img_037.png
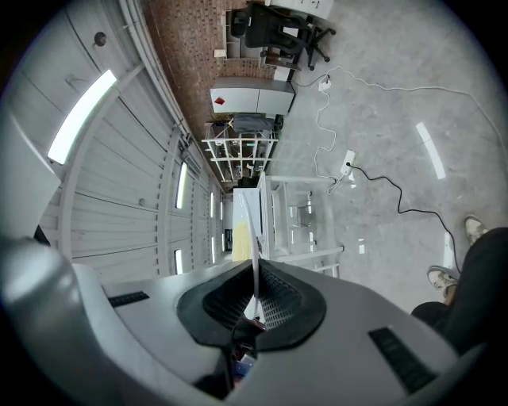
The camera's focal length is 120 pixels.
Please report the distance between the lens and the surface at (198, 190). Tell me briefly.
Estimated at 4.31 meters.
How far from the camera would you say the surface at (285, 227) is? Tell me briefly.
1.06 meters or so.
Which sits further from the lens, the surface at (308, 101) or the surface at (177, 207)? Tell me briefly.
The farther one is the surface at (177, 207).
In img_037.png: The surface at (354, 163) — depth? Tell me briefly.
Depth: 0.83 meters.
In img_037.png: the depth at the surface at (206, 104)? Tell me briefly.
Depth: 2.26 meters.
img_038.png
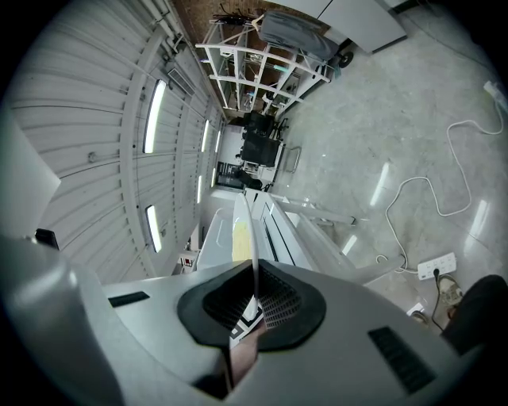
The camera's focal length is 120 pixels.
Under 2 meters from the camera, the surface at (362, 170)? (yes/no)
yes
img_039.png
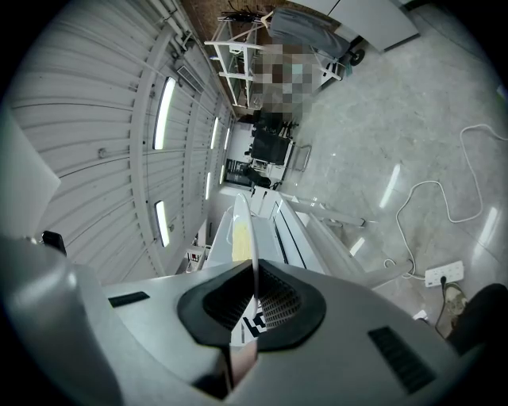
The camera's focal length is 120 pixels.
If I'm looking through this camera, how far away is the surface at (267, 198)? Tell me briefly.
Around 1.25 meters.
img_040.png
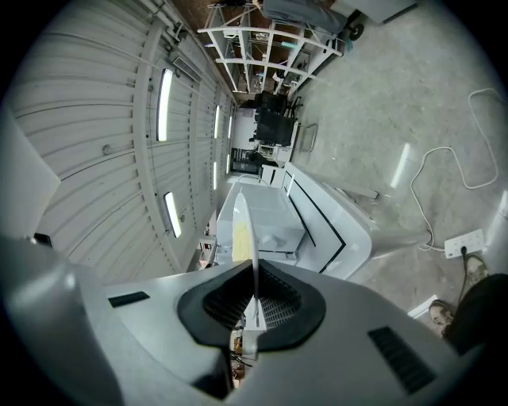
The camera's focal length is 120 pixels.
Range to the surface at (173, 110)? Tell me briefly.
Depth: 1.95 meters.
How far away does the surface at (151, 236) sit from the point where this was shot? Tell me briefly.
Around 2.01 meters.
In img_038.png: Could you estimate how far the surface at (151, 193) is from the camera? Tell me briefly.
Maybe 2.24 meters.
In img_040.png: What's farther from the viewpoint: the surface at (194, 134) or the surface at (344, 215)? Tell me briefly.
My answer is the surface at (194, 134).
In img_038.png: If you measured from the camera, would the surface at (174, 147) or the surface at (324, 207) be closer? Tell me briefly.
Should be the surface at (324, 207).
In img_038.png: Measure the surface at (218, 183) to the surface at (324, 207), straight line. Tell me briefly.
They're about 4.40 meters apart.
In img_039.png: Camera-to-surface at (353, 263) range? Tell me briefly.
Estimated at 0.32 meters.
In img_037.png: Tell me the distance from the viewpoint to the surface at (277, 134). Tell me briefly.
The camera is 2.94 meters from the surface at (277, 134).
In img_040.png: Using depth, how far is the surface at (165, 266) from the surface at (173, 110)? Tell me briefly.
Around 3.77 meters, point to point.
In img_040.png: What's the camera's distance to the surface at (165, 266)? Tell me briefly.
Around 2.45 meters.
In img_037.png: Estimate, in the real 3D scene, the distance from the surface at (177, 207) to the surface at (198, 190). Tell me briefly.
roughly 1.96 meters
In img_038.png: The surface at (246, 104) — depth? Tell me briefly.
Somewhere near 3.12 meters.
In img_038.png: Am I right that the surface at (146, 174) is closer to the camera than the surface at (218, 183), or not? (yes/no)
yes
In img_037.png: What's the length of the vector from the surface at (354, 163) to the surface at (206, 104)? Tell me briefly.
I get 3.16 meters.
